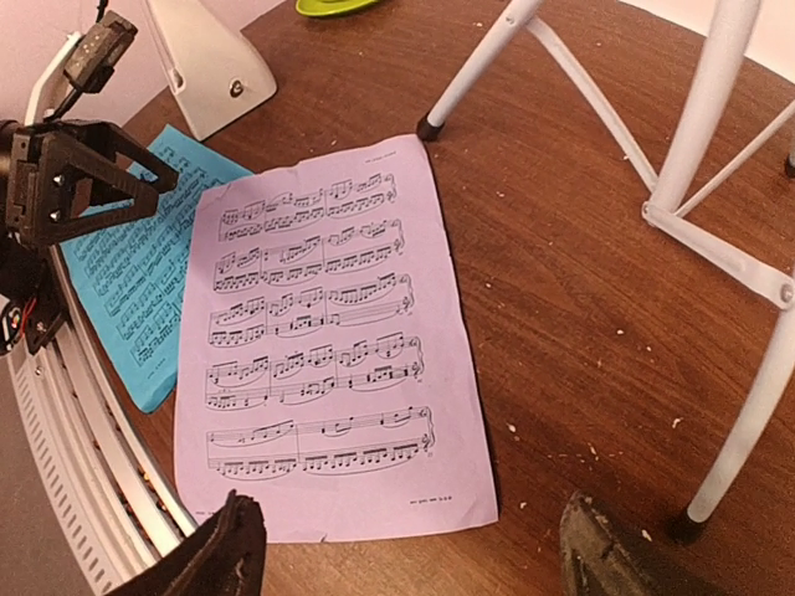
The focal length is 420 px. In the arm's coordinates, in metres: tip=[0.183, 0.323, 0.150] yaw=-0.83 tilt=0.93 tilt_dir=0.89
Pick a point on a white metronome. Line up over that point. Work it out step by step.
White metronome: at (205, 63)
Spot straight below the gripper: (457, 511)
Offset right in the image ≈ -0.214 m
Offset up in the image ≈ 0.378 m
Image right, in the arm's axes = (cos(yaw), sin(yaw)) = (cos(-0.83), sin(-0.83)) = (0.675, -0.738)
Image up, in the arm's axes = (-sin(yaw), cos(yaw)) = (0.738, 0.675)
Move = offset right · image right + offset up · image up = -0.214 · (0.675, -0.738) + 0.378 · (0.738, 0.675) = (0.135, 0.413) m
Target = tip + move = (0.183, 0.323) + (0.135, 0.413) = (0.318, 0.736) m
Length of the move = √(0.135² + 0.413²) = 0.435 m
Already lined up (within 0.02 m)? 0.435 ≥ 0.02, so no
